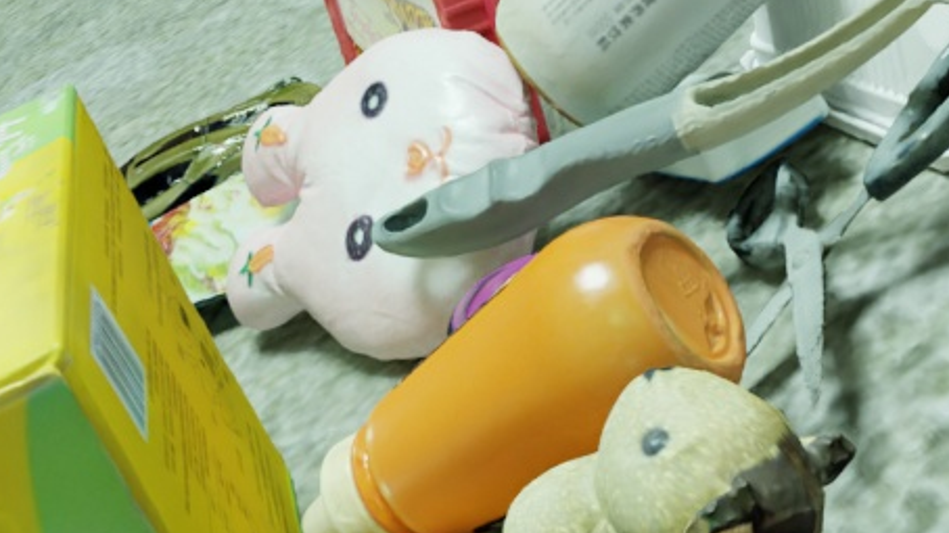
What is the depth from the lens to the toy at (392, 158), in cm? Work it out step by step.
Edge pixels: (398, 33), (398, 361)
True size across the view ≈ 12.0 cm
Size in pixels = 361 - 33 = 328 px
Focal length ≈ 1920 px
Depth = focal length · true size / size in pixels = 1920 · 12.0 / 328 = 70.2 cm
